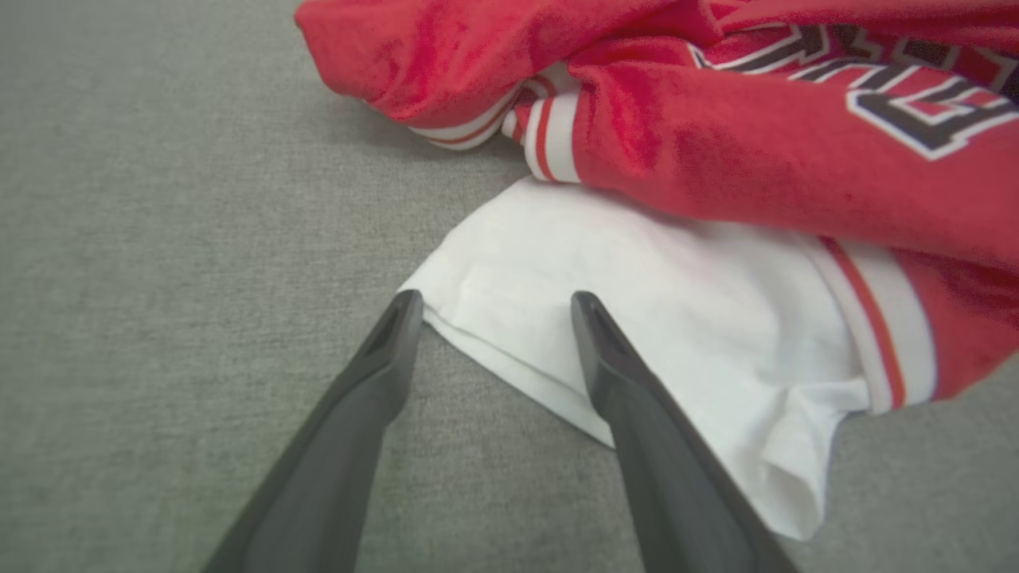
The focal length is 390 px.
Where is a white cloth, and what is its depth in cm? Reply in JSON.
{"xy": [712, 293], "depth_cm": 11.7}
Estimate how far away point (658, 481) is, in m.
0.060
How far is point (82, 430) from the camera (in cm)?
9.1
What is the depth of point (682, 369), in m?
0.110
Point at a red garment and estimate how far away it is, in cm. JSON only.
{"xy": [822, 124], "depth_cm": 9.7}
